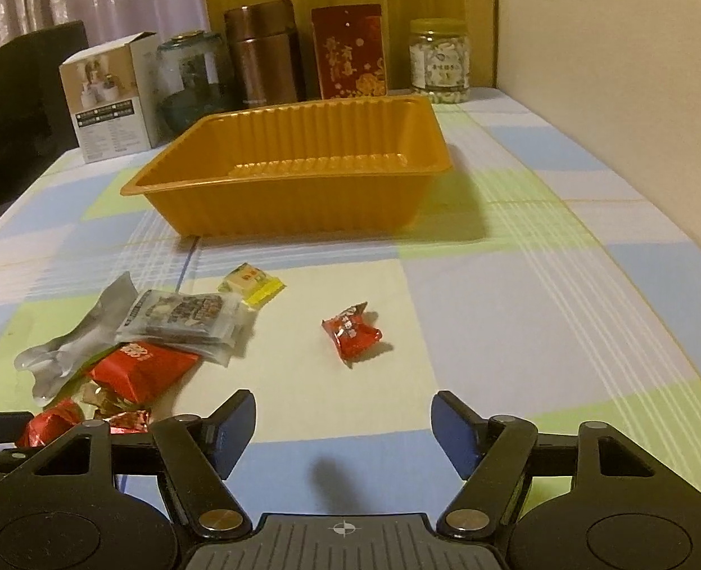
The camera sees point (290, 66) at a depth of 23 in.
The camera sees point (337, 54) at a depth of 22 in.
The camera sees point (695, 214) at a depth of 12 in.
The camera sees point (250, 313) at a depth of 11 in.
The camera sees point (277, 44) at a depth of 22 in.
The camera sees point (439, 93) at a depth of 24 in.
